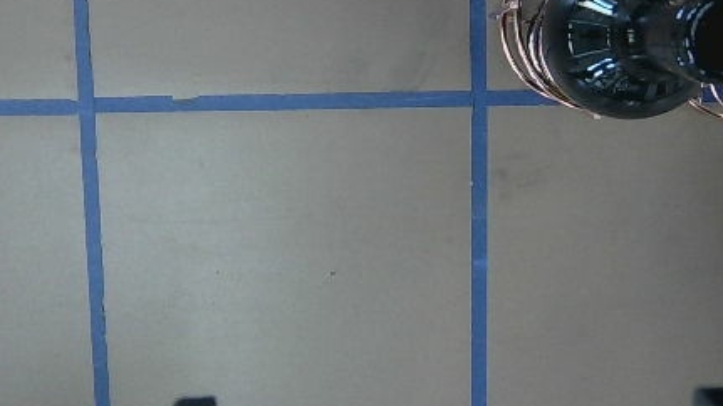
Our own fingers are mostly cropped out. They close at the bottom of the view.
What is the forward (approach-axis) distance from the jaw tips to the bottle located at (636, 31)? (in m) 0.13m
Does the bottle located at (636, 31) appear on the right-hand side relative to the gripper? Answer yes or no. yes
